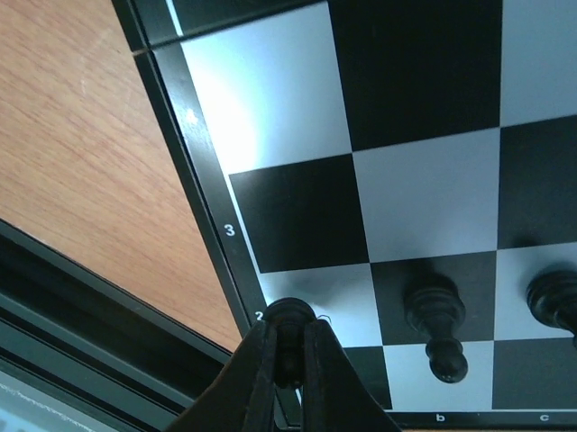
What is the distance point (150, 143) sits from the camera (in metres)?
0.107

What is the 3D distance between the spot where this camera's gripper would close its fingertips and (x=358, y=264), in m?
0.027

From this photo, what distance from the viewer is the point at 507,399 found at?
11.2cm

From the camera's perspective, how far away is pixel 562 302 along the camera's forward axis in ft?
0.276

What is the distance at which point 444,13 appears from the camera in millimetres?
67

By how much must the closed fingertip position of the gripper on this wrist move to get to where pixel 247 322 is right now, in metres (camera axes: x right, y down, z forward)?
(-0.014, 0.001, 0.019)

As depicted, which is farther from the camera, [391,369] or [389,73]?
[391,369]

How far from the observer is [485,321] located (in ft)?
0.326

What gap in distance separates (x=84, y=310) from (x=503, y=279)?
16.6 centimetres

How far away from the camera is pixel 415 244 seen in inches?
3.59

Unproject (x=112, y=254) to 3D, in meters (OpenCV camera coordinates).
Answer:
(-0.066, 0.014, 0.131)

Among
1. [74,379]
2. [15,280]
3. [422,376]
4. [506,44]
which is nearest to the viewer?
[506,44]

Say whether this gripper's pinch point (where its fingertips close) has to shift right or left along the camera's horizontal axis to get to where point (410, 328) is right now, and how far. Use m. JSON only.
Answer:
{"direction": "right", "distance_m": 0.035}

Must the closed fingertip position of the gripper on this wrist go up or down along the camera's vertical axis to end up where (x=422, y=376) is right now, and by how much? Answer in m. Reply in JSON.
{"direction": "down", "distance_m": 0.018}

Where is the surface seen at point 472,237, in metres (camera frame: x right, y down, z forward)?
(0.046, 0.005, 0.088)

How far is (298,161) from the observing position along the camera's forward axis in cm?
8.6

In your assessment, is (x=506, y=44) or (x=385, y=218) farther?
(x=385, y=218)

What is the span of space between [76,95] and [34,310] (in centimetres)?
10.5

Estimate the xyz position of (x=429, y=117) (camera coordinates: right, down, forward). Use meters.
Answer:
(0.031, -0.021, 0.076)

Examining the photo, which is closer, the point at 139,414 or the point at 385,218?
the point at 385,218

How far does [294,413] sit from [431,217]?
0.093 meters

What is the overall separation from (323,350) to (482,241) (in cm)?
4.9

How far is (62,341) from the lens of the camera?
0.162 meters

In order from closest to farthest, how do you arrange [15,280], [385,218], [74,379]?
[385,218] → [15,280] → [74,379]

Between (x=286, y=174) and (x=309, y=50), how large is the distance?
0.094 feet

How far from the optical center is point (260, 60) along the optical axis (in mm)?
77
